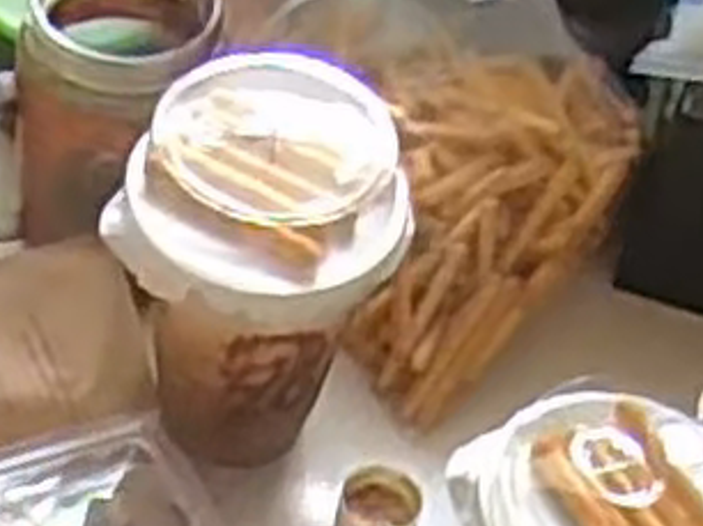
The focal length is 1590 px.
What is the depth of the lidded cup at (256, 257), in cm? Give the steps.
Opposite edges: (256, 50), (256, 465)
Physical size ~ 14.4 cm
Apparent size = 465 - 50 = 415 px
Depth = focal length * physical size / apparent size = 1590 * 14.4 / 415 = 55.2 cm
